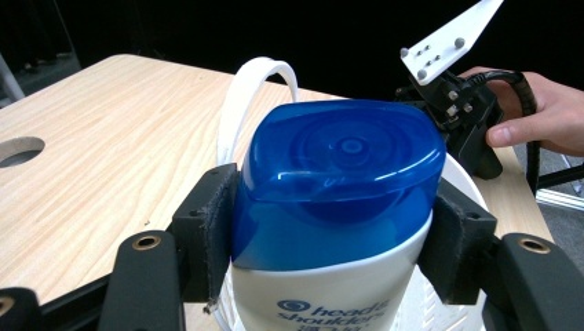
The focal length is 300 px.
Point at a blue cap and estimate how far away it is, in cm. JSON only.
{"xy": [346, 156], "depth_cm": 6.8}
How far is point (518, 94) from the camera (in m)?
0.249
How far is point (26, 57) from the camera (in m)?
1.665
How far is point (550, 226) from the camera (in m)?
1.143
